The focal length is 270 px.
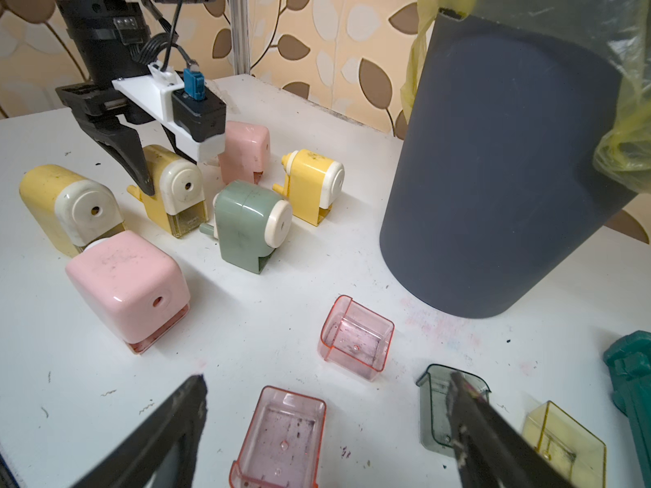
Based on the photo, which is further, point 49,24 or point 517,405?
point 49,24

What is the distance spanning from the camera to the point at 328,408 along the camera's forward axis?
237 mm

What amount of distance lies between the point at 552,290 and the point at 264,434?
0.396 m

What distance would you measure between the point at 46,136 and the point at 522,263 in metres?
0.709

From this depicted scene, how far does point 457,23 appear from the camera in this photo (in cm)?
18.6

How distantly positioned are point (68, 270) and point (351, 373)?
245 mm

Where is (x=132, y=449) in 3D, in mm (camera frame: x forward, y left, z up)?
(64, 45, -44)

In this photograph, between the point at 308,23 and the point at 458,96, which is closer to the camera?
the point at 458,96

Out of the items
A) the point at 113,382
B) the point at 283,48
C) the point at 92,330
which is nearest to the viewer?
the point at 113,382

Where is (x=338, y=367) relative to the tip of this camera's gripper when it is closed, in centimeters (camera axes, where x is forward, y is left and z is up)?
(16.6, -1.2, -6.1)

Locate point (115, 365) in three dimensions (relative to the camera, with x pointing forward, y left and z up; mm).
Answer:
(237, 180, -97)

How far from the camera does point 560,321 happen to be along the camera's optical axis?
1.101ft

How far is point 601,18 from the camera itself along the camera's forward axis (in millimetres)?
133

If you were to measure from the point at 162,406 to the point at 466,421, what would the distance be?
0.282 ft

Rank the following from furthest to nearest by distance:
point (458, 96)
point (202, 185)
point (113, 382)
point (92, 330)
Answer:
point (202, 185)
point (92, 330)
point (113, 382)
point (458, 96)

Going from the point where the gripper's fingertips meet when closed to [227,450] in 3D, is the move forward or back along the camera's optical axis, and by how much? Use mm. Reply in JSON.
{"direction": "forward", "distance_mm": 112}

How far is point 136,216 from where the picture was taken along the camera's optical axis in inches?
14.22

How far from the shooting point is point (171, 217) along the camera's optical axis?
1.052 ft

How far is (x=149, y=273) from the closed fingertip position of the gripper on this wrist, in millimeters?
182

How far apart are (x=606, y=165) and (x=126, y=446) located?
0.257 metres

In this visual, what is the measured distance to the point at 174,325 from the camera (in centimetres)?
26.7

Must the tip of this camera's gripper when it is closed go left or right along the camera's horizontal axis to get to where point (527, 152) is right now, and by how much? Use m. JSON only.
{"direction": "right", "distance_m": 0.139}

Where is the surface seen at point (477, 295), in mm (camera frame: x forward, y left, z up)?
(285, -159, -50)

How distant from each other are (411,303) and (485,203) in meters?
0.143

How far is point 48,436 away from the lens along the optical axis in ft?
0.660

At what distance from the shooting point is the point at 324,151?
0.567 m

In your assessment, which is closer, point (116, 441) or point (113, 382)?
point (116, 441)
